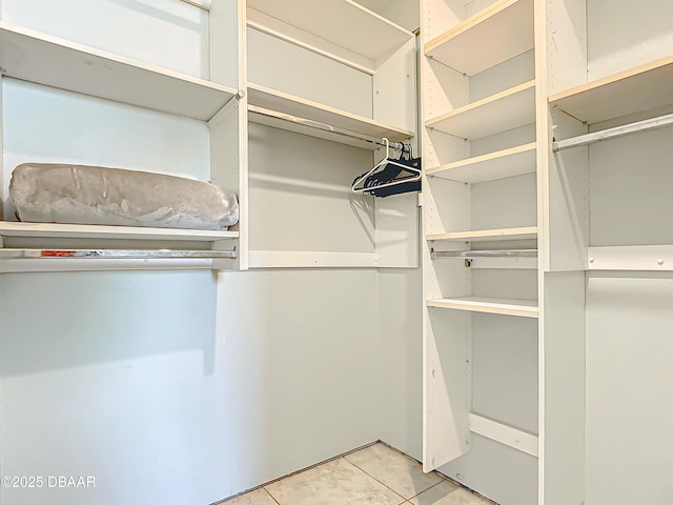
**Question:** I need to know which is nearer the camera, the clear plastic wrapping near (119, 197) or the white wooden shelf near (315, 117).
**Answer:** It's the clear plastic wrapping.

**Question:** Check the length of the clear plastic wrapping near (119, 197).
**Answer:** I'd put the clear plastic wrapping near (119, 197) at 0.82 m.

